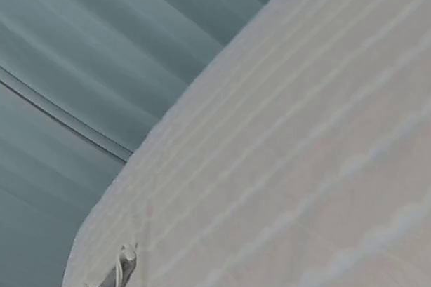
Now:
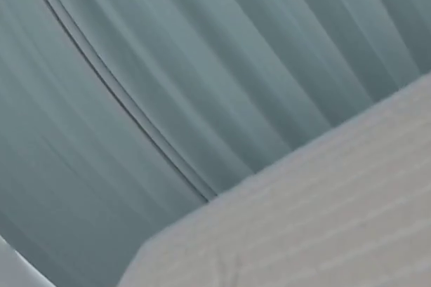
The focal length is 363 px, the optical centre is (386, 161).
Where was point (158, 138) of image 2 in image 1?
[58, 119]
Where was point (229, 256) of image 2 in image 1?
[142, 208]
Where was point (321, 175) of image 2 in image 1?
[216, 91]
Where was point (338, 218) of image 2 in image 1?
[232, 124]
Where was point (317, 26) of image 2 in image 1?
out of view
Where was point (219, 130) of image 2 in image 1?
[116, 88]
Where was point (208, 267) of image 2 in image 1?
[126, 227]
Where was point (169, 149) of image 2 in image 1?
[72, 126]
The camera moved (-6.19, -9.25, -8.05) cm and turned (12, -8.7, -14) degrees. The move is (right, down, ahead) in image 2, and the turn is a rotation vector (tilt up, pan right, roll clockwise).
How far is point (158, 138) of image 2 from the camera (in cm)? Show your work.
Same point in image 1: (58, 119)
Lens distortion: too large to triangulate
Estimated depth ≈ 134.6 cm
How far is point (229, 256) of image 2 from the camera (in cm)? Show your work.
Same point in image 1: (142, 208)
Lens distortion: too large to triangulate
Estimated depth ≈ 78.3 cm
